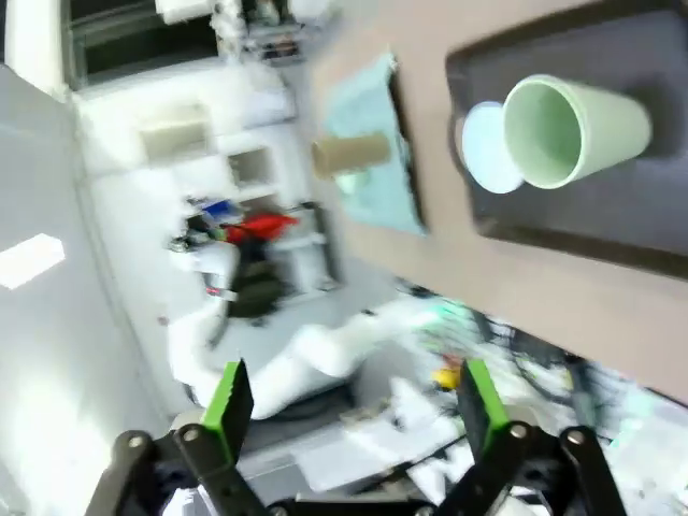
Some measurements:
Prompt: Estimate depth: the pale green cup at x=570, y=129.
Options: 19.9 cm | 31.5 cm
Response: 31.5 cm

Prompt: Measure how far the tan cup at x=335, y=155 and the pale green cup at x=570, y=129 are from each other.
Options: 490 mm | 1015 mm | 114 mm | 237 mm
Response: 490 mm

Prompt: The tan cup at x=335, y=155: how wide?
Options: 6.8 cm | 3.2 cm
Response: 6.8 cm

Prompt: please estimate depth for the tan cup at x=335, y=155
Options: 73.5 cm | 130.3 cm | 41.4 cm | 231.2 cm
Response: 73.5 cm

